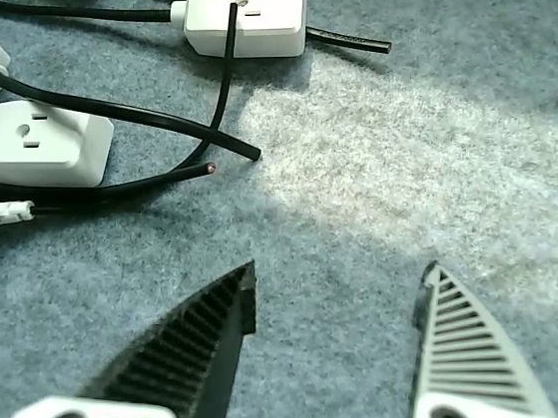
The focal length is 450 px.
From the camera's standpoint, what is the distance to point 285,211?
0.17 meters

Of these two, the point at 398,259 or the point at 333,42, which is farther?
the point at 333,42

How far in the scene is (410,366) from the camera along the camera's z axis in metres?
0.15

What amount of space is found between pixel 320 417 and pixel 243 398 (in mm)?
27

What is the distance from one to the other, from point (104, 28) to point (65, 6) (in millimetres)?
25

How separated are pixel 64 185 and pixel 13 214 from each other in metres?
0.02

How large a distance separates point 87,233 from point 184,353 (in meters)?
0.10

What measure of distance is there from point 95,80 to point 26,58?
0.117 feet

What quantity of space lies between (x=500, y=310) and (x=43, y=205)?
172 mm

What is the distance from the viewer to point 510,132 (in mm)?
183

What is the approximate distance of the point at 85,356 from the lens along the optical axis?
15.9 cm

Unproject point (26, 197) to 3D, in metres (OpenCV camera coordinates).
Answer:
(-0.096, -0.005, 0.172)

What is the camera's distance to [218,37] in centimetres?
18.4

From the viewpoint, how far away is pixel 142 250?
0.17m

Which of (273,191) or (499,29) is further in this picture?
(499,29)

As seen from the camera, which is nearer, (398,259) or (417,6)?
(398,259)

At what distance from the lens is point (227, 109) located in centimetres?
19.3

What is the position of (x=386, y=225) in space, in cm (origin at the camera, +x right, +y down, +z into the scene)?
(4.0, 0.6, 16.9)

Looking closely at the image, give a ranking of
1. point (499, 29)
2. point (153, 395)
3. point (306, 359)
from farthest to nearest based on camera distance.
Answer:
point (499, 29)
point (306, 359)
point (153, 395)

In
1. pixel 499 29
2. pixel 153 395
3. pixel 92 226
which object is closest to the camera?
pixel 153 395

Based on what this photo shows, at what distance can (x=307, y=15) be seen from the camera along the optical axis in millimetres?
208

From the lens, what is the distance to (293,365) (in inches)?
6.08

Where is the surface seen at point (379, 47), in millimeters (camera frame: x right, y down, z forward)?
(42, -67, 189)
